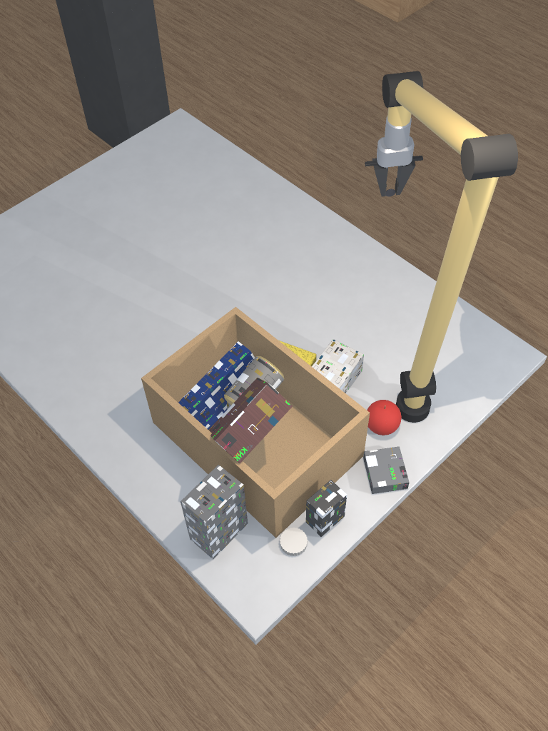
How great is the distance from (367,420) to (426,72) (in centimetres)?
283.5

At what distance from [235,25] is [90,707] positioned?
131.21 inches

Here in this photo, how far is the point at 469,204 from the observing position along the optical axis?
3.878 ft

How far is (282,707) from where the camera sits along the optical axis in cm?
224.4

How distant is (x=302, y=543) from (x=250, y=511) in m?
0.122

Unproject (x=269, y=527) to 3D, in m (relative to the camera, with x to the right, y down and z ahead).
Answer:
(-0.009, 0.317, 1.593)

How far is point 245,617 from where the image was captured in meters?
1.513

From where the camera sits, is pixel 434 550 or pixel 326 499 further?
pixel 434 550

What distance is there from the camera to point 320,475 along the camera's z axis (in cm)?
157.9

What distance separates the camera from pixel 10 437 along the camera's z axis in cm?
277.1

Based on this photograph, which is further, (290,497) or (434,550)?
(434,550)

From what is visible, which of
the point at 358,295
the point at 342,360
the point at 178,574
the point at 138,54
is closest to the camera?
the point at 342,360

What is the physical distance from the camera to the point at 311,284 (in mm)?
1989

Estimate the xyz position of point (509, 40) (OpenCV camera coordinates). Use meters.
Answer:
(1.178, -1.624, 4.057)

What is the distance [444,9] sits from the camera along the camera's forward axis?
13.874 ft

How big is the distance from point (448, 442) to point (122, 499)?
69.2 cm

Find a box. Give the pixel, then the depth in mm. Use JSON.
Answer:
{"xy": [216, 386], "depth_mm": 1624}

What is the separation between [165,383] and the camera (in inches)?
66.24
